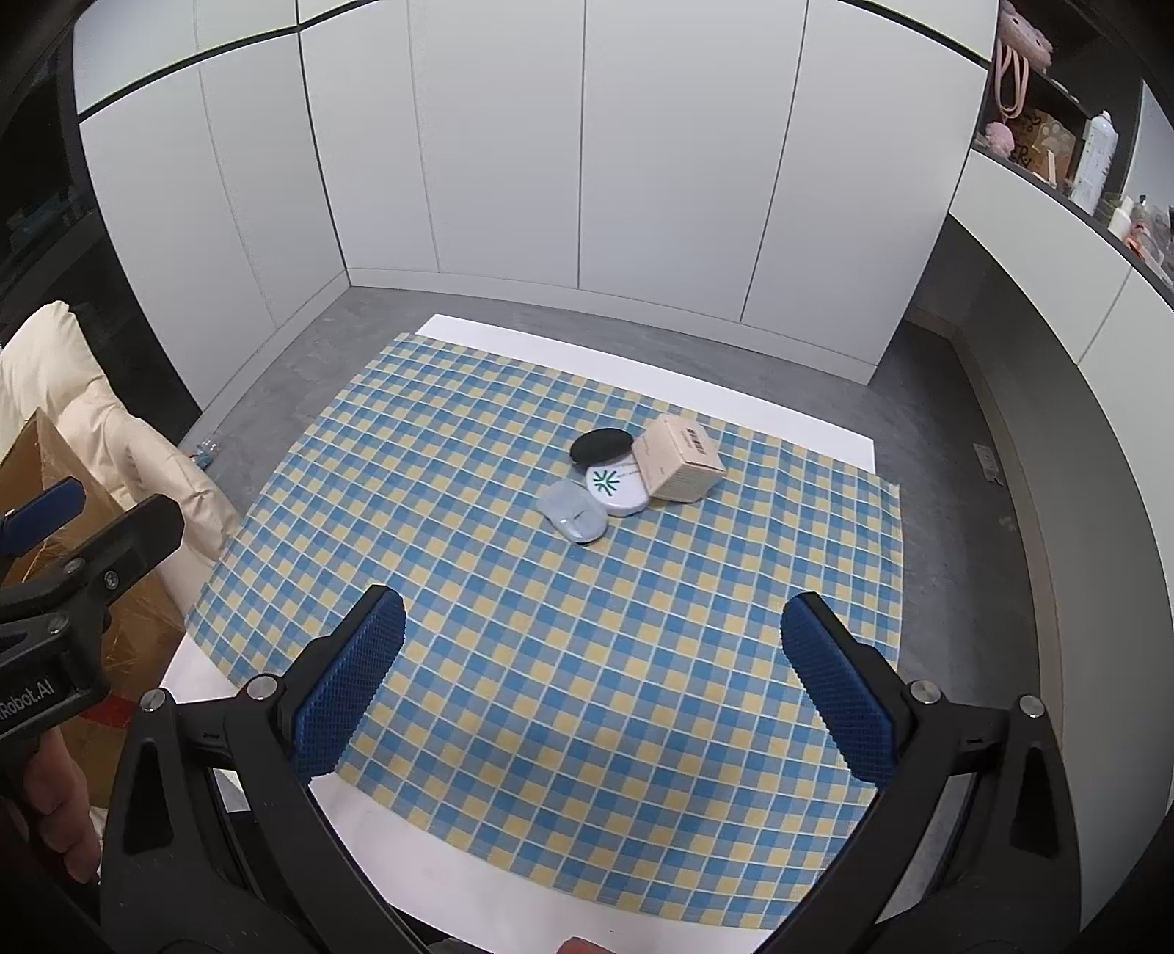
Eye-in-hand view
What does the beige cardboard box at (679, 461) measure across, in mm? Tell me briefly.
Something like 70 millimetres.

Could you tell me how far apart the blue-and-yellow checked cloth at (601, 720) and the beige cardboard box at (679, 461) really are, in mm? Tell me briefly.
Looks like 190 millimetres.

